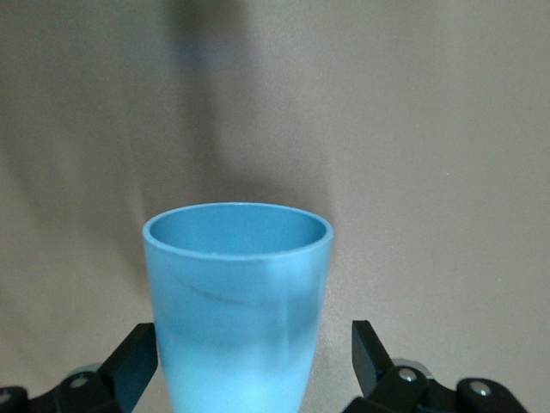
the cup near (236, 301) depth = 0.110 m
pixel (57, 23) depth = 0.150 m
pixel (78, 277) depth = 0.165 m
